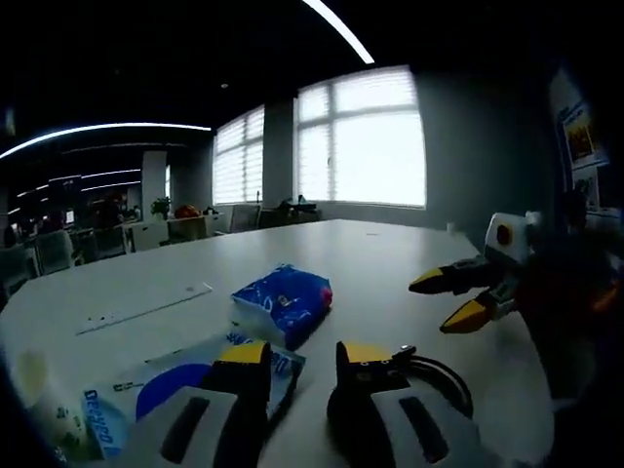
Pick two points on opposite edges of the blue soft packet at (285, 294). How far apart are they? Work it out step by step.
True size ≈ 9.6 cm
Opposite edges: (267, 275), (315, 325)
Size in pixels = √((315 - 267)² + (325 - 275)²) = 69 px
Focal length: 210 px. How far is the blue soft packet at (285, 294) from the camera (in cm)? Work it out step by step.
Depth = focal length · true size / size in pixels = 210 · 9.6 / 69 = 29.2 cm
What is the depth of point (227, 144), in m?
4.173
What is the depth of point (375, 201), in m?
2.454
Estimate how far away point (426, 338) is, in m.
0.229
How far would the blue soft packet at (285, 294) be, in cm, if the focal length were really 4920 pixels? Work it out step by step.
Depth = focal length · true size / size in pixels = 4920 · 9.6 / 69 = 684.5 cm
